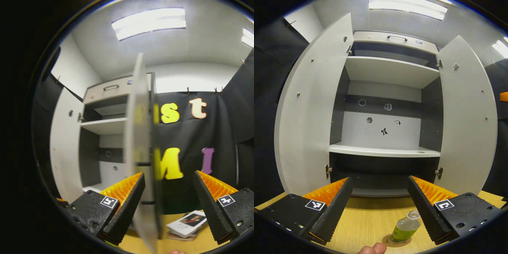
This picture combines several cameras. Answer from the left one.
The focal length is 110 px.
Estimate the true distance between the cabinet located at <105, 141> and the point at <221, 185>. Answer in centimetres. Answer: 84.1cm
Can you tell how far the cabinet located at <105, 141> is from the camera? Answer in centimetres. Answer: 85.5cm
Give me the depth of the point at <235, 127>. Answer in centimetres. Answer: 57.8cm
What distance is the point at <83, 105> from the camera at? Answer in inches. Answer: 28.6in
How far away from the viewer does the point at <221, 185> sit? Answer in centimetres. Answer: 6.1cm
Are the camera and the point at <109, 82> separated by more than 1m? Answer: no
